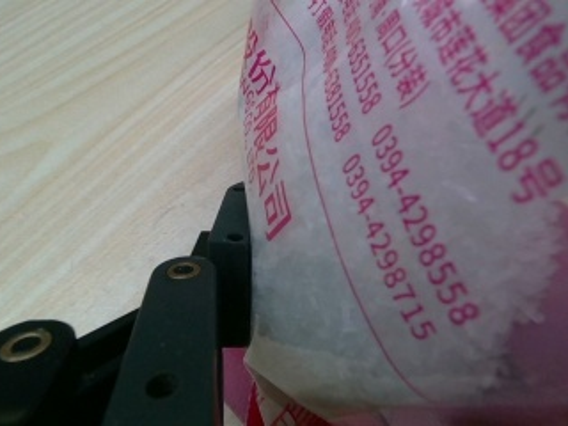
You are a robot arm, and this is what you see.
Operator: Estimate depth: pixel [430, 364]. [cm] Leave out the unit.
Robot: 5.3
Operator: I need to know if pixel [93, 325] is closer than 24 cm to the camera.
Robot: yep
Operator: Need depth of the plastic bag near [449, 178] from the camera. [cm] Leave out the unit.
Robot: 4.9
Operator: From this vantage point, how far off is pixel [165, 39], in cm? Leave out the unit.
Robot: 17.7
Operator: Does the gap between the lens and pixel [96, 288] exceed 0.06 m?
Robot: yep
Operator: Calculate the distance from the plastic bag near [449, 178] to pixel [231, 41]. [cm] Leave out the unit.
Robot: 15.2
